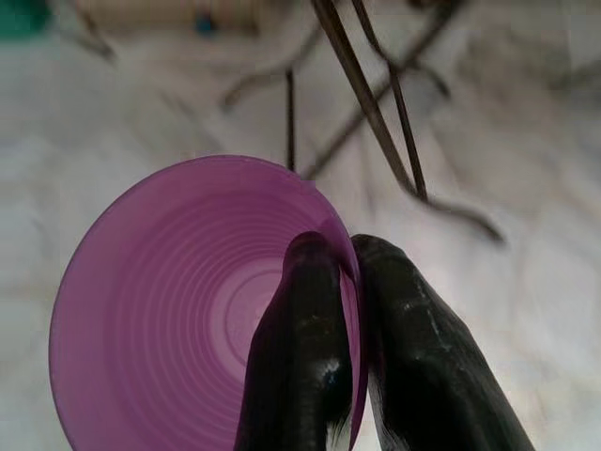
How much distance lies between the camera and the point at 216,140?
931 millimetres

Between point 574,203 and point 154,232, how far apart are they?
992 mm

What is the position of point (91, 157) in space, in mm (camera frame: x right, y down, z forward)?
(-508, -154, 920)

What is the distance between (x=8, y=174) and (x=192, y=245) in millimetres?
1024

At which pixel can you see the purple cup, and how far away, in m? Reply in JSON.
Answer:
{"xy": [187, 310], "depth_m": 0.136}

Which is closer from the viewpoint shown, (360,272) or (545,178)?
(360,272)

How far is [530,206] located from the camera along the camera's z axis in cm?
84.7

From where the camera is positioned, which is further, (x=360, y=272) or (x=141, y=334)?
(x=141, y=334)

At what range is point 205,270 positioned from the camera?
0.140 meters

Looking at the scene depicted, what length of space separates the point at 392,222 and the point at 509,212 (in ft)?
0.883

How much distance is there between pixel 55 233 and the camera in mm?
834

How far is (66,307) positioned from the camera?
0.104m

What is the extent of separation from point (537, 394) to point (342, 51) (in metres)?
0.654

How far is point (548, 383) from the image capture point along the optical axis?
2.167 ft

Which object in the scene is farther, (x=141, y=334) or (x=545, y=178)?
(x=545, y=178)

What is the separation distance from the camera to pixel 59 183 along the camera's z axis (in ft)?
2.904

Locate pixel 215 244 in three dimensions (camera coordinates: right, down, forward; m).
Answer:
(-0.030, 0.009, 0.138)

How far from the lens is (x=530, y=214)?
0.839 m
